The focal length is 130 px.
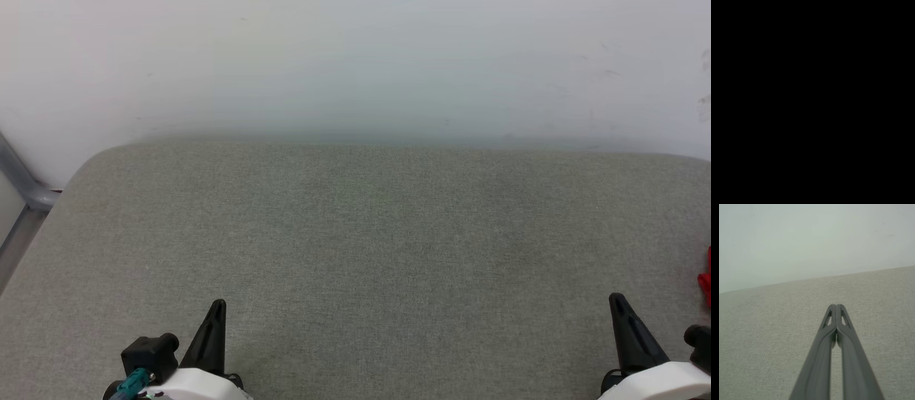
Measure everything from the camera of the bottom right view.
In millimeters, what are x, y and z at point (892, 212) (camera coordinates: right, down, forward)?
(277, -333, 451)

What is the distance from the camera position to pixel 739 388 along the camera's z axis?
0.796 feet

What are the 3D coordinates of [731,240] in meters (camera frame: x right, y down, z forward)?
(-0.408, -0.292, 0.682)

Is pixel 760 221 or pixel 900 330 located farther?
pixel 760 221

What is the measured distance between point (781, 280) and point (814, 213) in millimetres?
373

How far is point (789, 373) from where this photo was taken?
23.3cm

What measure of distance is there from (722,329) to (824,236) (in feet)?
1.583

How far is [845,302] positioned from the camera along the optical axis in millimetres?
330

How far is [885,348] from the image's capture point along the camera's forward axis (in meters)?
0.211

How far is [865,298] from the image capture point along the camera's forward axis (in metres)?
0.322

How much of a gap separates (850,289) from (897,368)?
23.0cm

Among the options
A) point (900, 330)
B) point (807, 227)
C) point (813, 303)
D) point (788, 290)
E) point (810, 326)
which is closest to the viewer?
point (900, 330)

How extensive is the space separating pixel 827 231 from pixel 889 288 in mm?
368

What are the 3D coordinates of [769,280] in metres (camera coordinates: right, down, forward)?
(-0.254, -0.120, 0.768)

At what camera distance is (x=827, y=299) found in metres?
0.359

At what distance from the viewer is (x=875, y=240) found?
521mm

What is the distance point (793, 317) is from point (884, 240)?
475mm

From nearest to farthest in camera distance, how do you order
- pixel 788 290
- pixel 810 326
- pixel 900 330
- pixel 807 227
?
1. pixel 900 330
2. pixel 810 326
3. pixel 788 290
4. pixel 807 227

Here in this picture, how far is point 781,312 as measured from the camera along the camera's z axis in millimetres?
371

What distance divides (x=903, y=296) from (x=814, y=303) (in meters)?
0.224

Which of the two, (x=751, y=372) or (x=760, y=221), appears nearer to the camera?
(x=751, y=372)

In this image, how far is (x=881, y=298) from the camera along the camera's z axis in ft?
0.999
